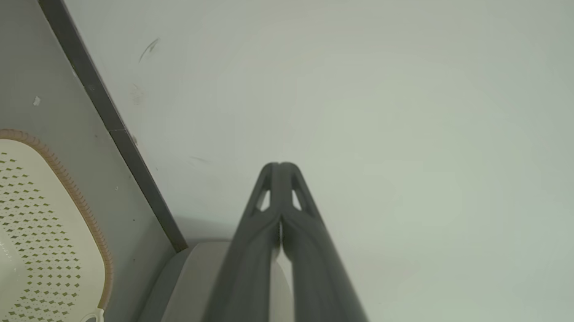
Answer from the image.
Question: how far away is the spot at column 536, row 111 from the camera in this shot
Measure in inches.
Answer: I'd estimate 18.2 in.

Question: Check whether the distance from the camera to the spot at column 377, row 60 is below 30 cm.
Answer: no

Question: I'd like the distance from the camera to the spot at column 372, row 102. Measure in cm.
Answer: That's 48.9 cm.

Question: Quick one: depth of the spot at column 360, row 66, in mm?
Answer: It's 458 mm away.

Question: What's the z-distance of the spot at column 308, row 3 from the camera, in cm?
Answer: Its depth is about 41.7 cm.

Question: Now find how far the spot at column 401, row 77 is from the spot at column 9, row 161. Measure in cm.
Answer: About 53.2 cm.

